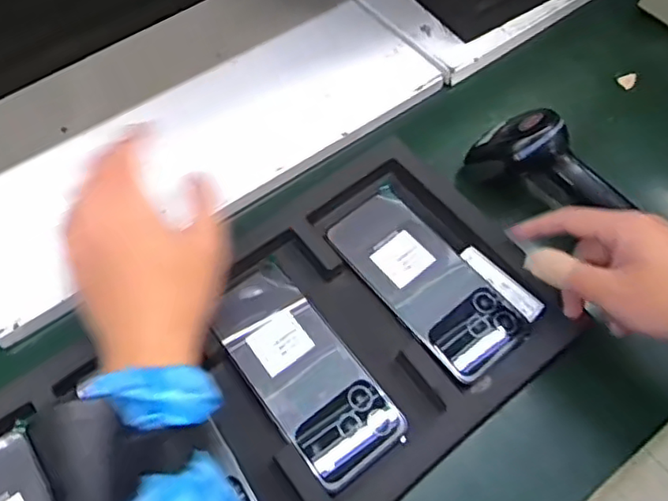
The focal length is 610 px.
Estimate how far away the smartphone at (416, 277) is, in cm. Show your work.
Edges: (358, 207), (500, 356)
Physical size parallel to the image plane ≈ 16.6 cm
Apparent size = √((500 - 358)² + (356 - 207)²) = 206 px
Depth = focal length · physical size / apparent size = 610 · 16.6 / 206 = 49.2 cm
